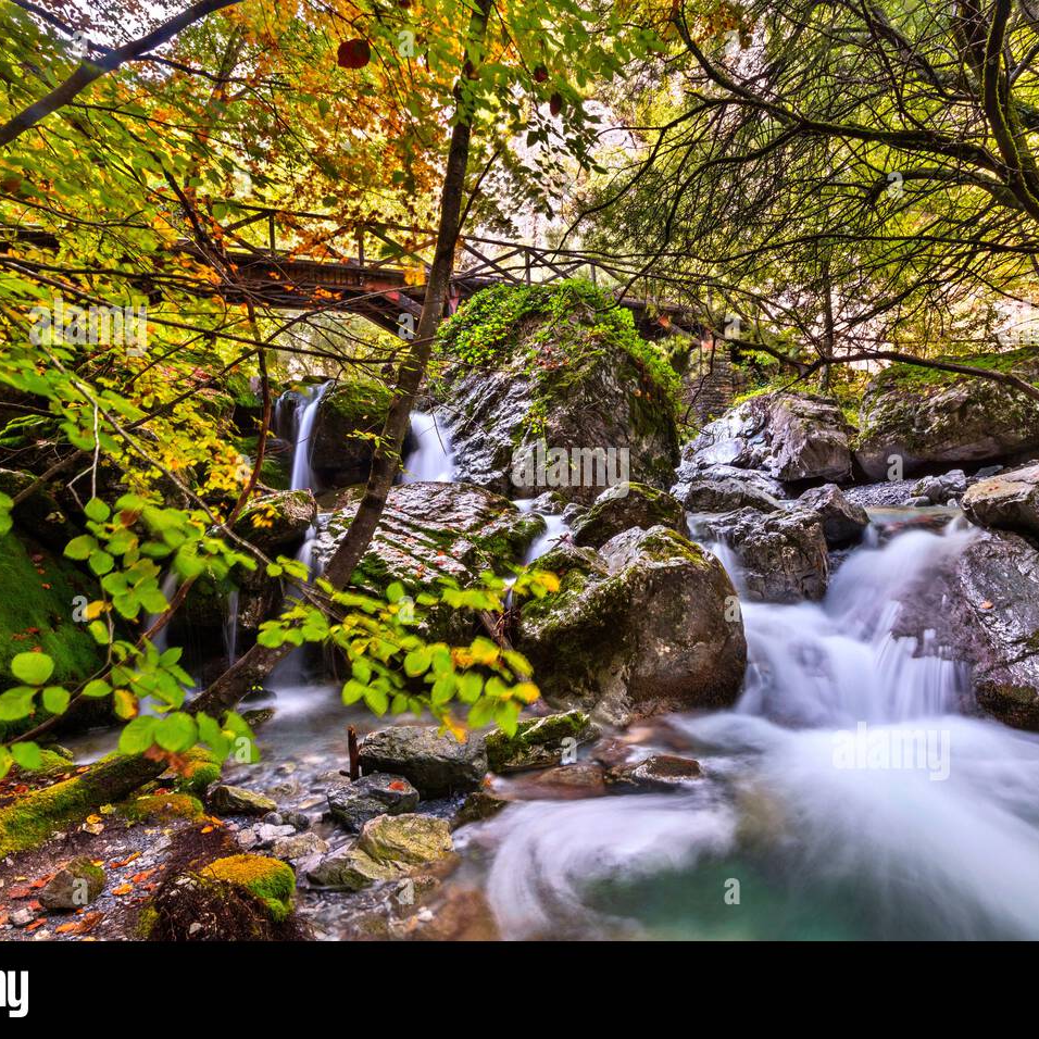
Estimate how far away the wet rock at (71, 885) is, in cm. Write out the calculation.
Edges: (47, 911), (98, 864)
Real span ~ 34.2 cm
Span in the image = sqrt((98 - 47)**2 + (911 - 864)**2) = 69 px
Focal length ~ 560 px
Distance from the camera = focal length * real span / span in the image = 560 * 34.2 / 69 = 277.6 cm
